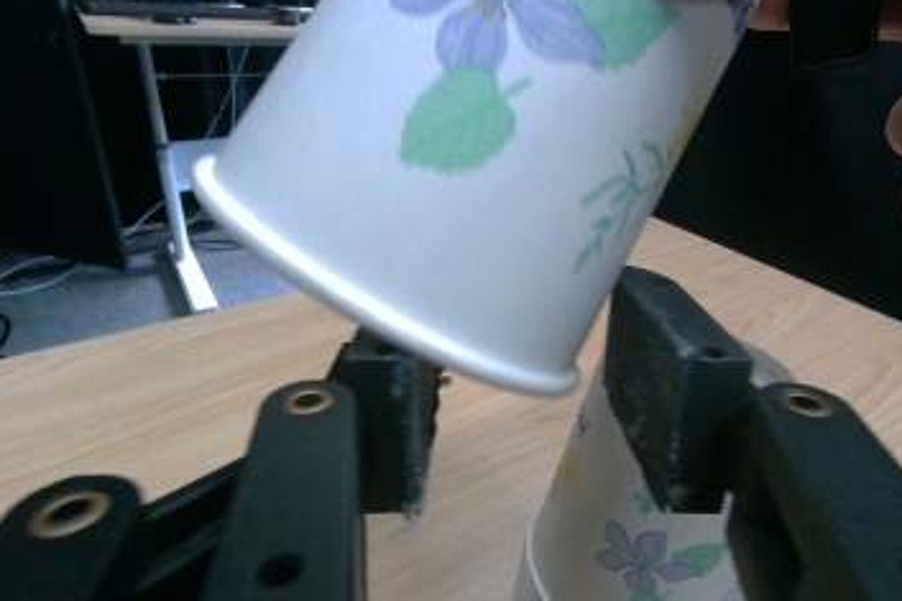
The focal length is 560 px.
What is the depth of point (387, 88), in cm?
8.5
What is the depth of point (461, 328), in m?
0.089
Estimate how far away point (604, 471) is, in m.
0.142
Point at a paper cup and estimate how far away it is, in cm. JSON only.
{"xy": [440, 167], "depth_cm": 8.5}
